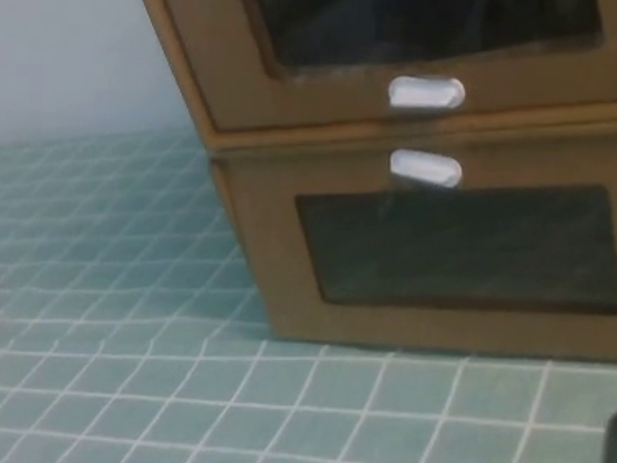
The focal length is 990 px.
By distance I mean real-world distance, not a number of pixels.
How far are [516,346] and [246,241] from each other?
17.4cm

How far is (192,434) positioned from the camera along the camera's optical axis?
59.4 centimetres

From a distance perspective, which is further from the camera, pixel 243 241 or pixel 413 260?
pixel 243 241

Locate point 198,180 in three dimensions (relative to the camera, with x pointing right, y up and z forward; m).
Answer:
(-0.103, 0.048, 0.930)

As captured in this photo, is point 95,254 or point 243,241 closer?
point 243,241

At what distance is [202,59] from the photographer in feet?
1.784

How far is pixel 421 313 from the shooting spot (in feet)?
1.873

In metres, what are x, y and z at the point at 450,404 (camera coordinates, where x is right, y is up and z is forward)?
(0.078, -0.095, 0.540)

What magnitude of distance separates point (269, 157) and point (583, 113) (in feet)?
0.588

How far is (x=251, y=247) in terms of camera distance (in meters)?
0.609

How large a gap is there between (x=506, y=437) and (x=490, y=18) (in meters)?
0.208

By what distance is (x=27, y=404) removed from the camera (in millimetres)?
687

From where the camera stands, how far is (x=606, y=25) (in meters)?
0.437

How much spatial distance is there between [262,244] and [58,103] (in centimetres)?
61.7

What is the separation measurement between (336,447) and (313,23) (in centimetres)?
22.7

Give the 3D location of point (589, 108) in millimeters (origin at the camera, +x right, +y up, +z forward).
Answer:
(127, 55, 458)

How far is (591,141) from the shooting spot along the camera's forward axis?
461 mm

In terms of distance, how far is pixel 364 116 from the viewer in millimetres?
519

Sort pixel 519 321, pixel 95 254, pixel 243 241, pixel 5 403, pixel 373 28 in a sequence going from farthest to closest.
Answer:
pixel 95 254
pixel 5 403
pixel 243 241
pixel 519 321
pixel 373 28

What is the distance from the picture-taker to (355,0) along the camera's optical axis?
0.486 metres

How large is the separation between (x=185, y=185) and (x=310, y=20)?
17.69 inches

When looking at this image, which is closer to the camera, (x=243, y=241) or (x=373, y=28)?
(x=373, y=28)

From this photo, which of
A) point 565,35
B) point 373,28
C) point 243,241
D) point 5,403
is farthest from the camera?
point 5,403
